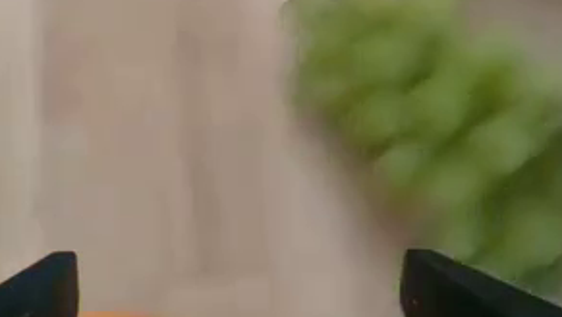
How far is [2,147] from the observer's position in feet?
0.823

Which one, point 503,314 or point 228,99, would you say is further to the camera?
point 228,99

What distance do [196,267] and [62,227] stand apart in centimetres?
5.7

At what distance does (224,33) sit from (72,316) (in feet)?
0.599

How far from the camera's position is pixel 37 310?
79 mm

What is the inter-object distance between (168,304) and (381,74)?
11.0 cm

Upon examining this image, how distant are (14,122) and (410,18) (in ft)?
0.541

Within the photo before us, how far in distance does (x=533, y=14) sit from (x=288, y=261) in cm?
13.4

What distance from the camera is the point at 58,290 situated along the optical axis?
0.087 metres

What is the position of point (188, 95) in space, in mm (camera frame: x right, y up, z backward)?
(-39, 26, -254)

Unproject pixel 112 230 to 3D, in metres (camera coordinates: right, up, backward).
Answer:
(-0.066, -0.028, -0.236)

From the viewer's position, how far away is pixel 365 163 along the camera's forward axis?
240mm

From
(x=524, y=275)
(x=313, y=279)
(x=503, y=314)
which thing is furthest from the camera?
(x=313, y=279)

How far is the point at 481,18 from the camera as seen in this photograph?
25.7 cm

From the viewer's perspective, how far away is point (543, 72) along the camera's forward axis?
0.190 metres

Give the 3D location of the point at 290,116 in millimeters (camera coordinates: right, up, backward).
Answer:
(3, 16, -248)

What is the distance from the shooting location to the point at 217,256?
0.758 feet

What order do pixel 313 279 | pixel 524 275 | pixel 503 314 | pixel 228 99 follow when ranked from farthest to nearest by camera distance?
1. pixel 228 99
2. pixel 313 279
3. pixel 524 275
4. pixel 503 314

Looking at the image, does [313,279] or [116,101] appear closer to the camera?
[313,279]

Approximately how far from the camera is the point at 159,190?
241 millimetres

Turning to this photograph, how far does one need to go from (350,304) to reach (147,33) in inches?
5.46

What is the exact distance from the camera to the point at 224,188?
0.240 meters

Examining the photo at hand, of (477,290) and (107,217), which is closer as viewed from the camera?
(477,290)
